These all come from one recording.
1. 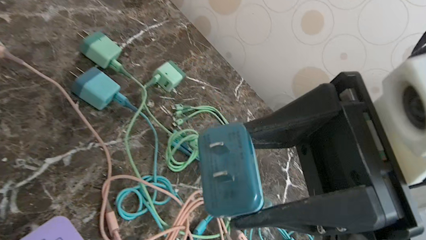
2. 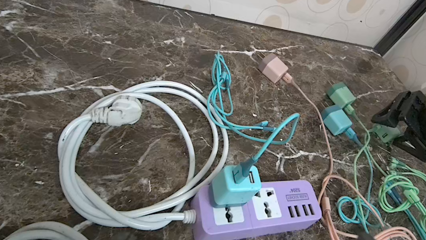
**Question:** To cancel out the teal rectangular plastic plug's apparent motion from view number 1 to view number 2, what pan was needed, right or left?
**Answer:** right

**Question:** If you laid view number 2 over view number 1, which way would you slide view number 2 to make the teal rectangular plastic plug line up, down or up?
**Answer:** up

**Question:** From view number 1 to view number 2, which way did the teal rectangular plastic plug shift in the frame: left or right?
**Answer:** right

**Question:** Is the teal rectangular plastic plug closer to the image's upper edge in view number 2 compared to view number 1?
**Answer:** no

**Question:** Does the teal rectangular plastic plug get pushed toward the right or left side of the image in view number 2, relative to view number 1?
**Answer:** right

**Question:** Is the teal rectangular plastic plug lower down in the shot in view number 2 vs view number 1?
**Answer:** yes

